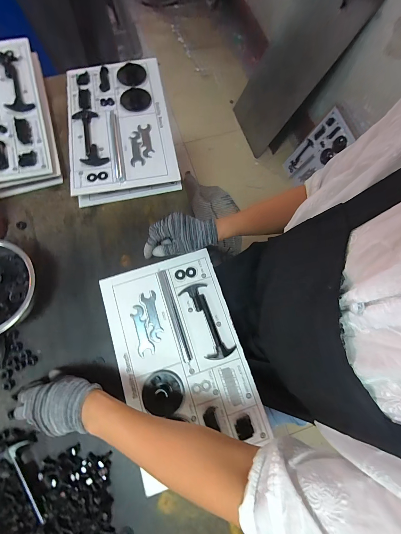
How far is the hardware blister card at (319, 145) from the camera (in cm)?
122.3
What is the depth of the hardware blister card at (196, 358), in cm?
43.5
